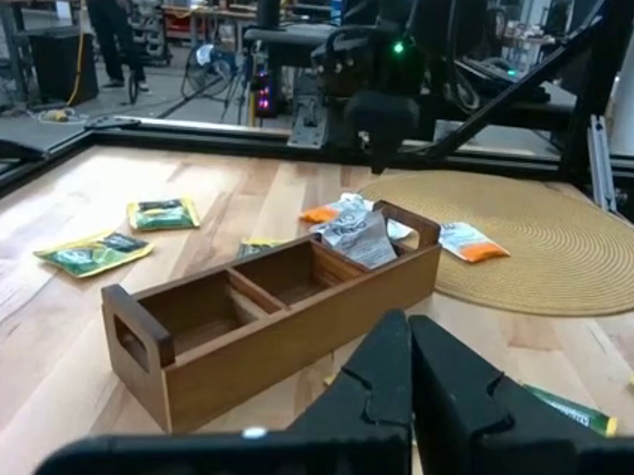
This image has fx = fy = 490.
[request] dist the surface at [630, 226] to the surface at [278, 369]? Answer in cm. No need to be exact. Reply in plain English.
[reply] The estimated distance from the surface at [278, 369] to the surface at [630, 226] is 51 cm.
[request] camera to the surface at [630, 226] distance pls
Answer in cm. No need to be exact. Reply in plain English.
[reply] The surface at [630, 226] is at a depth of 57 cm.
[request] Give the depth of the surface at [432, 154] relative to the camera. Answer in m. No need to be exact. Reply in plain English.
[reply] The surface at [432, 154] lies at roughly 0.74 m from the camera.
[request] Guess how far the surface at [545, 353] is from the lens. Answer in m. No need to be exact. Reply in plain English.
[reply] The distance from the camera to the surface at [545, 353] is 0.34 m.
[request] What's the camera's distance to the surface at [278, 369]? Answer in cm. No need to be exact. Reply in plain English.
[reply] The surface at [278, 369] has a depth from the camera of 31 cm.
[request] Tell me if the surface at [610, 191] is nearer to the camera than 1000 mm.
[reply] yes
